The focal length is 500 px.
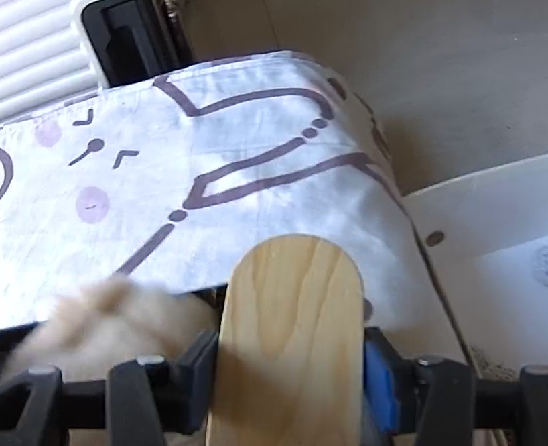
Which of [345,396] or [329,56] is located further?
[329,56]

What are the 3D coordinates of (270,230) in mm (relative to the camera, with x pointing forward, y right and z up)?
(332, -2, -5)

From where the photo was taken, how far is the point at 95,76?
492 mm

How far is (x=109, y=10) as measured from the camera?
0.442 metres

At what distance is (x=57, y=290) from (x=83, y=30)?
0.268m

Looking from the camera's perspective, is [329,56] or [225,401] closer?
[225,401]

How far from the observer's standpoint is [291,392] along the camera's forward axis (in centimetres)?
12.4

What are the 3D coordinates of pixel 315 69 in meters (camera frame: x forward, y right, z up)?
(0.459, 0.039, 0.146)

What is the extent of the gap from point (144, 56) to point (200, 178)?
0.195 meters

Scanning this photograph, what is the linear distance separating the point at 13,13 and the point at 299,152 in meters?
0.324

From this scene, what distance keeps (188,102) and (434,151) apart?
319 mm

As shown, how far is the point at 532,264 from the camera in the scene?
1.453ft

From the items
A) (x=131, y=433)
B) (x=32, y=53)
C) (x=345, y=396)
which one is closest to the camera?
(x=131, y=433)

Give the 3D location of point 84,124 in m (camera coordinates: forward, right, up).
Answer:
(0.464, -0.189, 0.097)

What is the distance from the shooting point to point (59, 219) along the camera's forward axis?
38.6 cm

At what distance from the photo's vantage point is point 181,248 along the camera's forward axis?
339 mm

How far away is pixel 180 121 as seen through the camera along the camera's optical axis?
437 mm

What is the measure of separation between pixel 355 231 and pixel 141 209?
16.4cm

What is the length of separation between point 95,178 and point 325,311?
0.330 m

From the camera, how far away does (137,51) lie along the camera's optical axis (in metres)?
0.486

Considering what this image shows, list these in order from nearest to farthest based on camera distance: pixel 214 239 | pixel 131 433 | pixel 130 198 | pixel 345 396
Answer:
pixel 131 433 → pixel 345 396 → pixel 214 239 → pixel 130 198

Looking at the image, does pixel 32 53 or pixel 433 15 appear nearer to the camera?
pixel 32 53

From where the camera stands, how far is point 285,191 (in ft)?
1.155
